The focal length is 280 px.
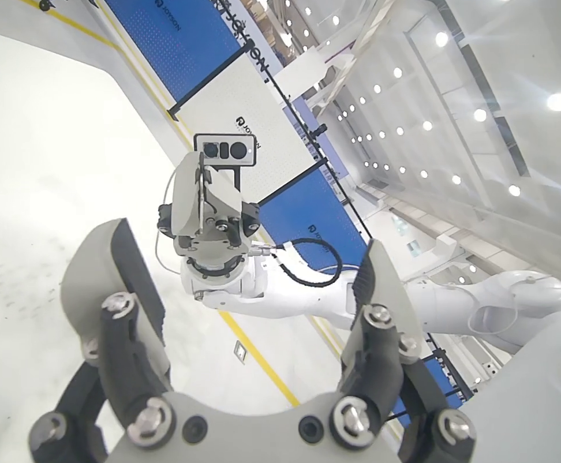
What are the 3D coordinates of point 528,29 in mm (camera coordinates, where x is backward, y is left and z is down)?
(-3989, -3664, -2968)

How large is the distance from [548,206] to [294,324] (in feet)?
17.423

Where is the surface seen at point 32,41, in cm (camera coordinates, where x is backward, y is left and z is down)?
(-159.0, 160.5, -124.2)

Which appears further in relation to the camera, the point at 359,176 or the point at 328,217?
the point at 359,176

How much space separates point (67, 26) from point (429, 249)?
7.557 meters

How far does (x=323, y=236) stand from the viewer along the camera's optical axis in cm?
361.4

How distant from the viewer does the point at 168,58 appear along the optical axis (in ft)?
10.084

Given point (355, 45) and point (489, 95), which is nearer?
point (489, 95)

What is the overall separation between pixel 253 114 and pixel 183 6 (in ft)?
4.432

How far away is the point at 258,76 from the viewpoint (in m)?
3.088

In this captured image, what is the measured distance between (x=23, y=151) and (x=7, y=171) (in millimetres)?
47

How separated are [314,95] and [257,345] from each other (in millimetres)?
7195

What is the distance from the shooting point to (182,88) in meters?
3.174

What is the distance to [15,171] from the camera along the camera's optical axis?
11.69 inches

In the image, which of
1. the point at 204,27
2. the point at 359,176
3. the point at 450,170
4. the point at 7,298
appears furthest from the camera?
the point at 359,176

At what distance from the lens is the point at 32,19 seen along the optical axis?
1686 mm

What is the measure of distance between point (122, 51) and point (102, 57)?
0.684 meters

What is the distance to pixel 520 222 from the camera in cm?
575.1

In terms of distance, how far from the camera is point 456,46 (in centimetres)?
506.5

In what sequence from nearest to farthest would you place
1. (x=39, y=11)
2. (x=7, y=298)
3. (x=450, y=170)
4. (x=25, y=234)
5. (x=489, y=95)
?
(x=7, y=298), (x=25, y=234), (x=39, y=11), (x=489, y=95), (x=450, y=170)

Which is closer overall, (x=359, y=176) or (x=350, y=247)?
(x=350, y=247)

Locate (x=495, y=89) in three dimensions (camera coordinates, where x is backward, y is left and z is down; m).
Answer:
(-4.965, -3.797, -2.511)

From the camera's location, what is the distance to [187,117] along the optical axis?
3.274 metres
